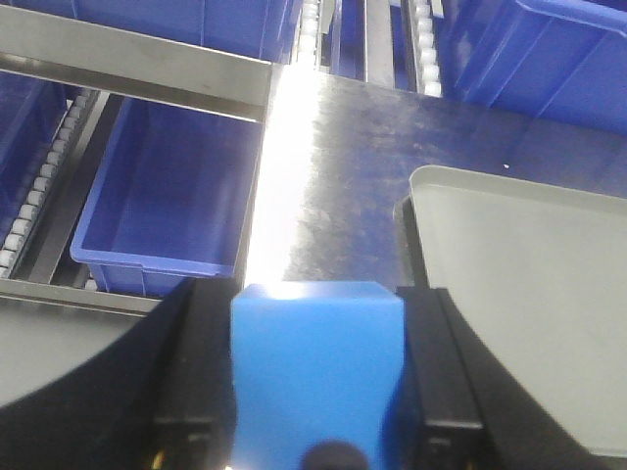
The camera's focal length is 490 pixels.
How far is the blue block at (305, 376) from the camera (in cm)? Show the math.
Real size ≈ 3.2 cm
Endpoints: (234, 376), (400, 376)
Size in the image = 400 - 234 = 166 px
Distance = focal length × real size / size in the image = 490 × 3.2 / 166 = 9.4 cm
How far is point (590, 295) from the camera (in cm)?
39.5
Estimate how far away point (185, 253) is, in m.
0.971
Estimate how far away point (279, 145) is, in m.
0.439
